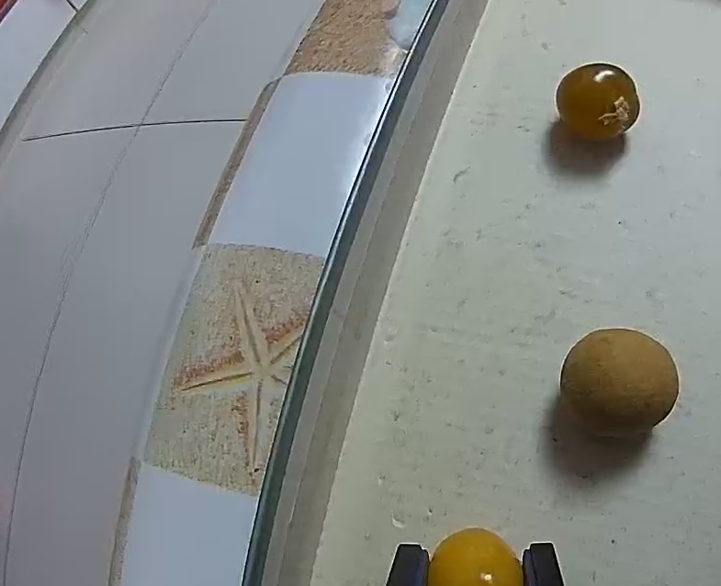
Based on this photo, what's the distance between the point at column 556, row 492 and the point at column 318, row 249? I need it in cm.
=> 9 centimetres or so.
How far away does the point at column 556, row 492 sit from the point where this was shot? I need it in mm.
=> About 118 millimetres from the camera.
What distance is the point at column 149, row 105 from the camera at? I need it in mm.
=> The point at column 149, row 105 sits about 1086 millimetres away.
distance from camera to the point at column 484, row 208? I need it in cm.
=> Roughly 15 centimetres from the viewpoint.
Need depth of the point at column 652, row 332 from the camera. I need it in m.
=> About 0.13 metres from the camera.
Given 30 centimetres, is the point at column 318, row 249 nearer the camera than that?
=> yes
